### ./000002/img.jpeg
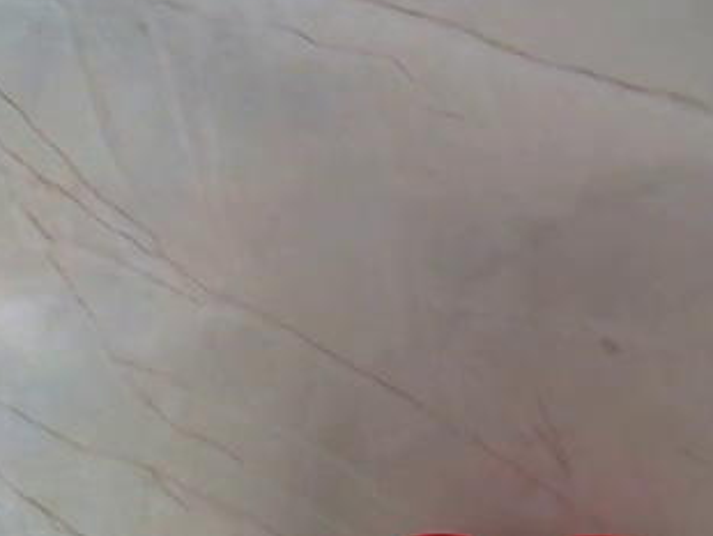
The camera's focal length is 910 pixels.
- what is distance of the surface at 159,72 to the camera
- 10.8 centimeters.
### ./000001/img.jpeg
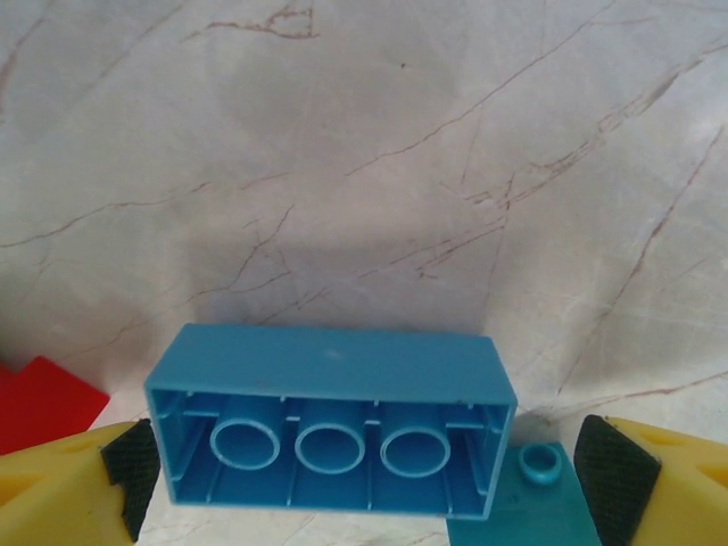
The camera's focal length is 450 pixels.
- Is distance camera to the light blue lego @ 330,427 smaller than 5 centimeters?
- No.
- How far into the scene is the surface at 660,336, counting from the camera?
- 9.6 centimeters.
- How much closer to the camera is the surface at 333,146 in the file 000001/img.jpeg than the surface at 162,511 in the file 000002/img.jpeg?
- 2.9 centimeters.
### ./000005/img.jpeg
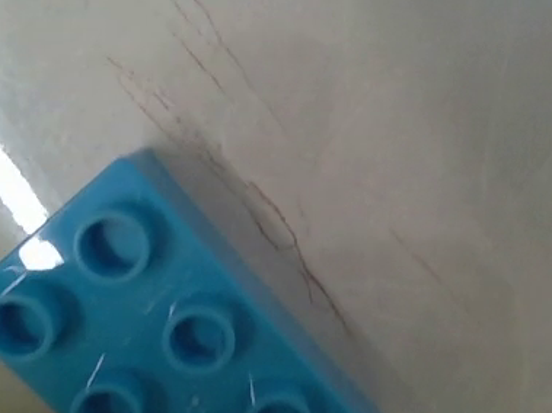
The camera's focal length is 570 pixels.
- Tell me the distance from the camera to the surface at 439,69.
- 9.1 centimeters.
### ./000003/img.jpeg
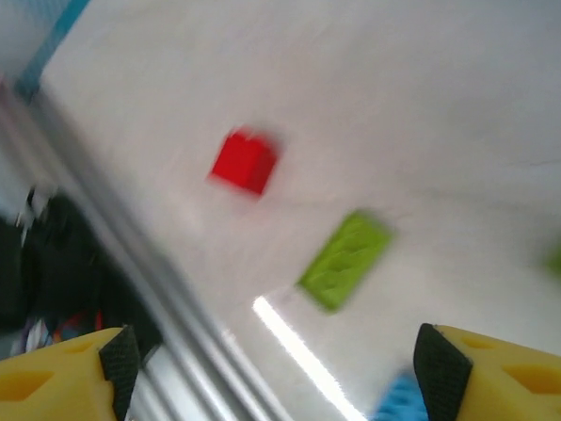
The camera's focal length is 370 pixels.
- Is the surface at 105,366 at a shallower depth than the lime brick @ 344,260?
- Yes.
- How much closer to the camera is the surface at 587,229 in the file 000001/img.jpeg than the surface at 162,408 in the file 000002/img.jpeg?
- 2.4 centimeters.
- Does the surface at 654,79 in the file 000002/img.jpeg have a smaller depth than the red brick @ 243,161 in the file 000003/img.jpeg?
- Yes.
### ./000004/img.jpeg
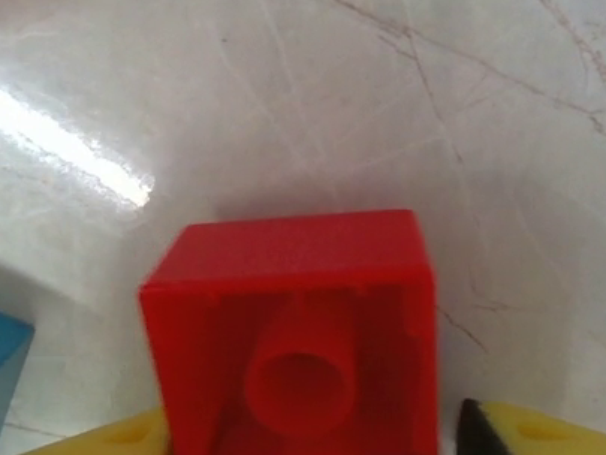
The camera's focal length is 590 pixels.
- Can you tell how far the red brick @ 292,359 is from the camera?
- 6.8 centimeters.
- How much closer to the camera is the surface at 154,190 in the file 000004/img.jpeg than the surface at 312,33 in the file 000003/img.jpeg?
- 20.7 centimeters.
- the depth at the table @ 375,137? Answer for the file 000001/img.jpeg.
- 7.9 centimeters.
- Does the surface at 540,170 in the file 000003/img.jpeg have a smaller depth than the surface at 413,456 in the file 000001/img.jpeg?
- No.
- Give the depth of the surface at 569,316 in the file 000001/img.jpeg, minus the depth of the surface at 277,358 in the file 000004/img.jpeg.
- 2.8 centimeters.
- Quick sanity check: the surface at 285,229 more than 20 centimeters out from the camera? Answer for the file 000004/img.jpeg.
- No.
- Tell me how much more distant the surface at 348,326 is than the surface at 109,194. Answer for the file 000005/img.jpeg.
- 2.5 centimeters.
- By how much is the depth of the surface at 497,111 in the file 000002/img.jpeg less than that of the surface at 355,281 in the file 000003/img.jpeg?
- 14.1 centimeters.
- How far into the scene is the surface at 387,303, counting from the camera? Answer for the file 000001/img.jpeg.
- 9.4 centimeters.
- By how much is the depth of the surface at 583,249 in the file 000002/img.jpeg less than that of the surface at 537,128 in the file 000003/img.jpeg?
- 12.5 centimeters.
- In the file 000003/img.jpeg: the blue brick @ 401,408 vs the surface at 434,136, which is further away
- The surface at 434,136.
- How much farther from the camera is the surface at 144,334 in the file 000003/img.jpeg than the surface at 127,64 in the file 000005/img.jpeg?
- 20.9 centimeters.
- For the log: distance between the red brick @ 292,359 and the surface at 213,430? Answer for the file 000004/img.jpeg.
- 1.4 centimeters.
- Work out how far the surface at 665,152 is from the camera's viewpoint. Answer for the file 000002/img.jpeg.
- 9.1 centimeters.
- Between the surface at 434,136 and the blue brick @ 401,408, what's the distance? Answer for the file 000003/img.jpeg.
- 16.5 centimeters.
